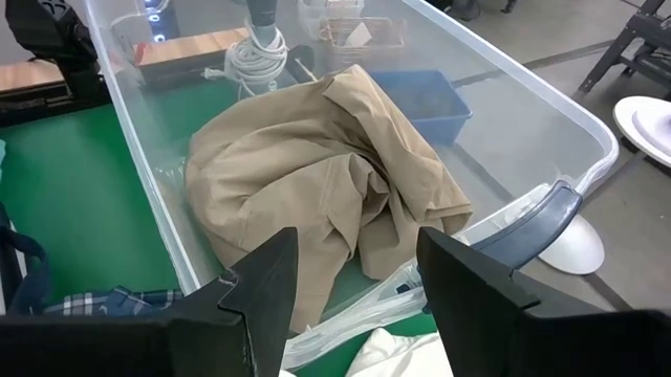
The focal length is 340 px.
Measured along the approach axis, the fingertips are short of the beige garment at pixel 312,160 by 27 cm.
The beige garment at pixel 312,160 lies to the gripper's left.
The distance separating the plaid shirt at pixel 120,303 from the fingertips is 33 cm.
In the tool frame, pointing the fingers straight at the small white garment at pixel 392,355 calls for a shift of 5 cm right and 24 cm down.
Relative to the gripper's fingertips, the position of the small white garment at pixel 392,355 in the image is lower.
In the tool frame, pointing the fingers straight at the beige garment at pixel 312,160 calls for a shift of 3 cm left and 5 cm down.
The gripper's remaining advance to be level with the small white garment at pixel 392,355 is 18 cm.
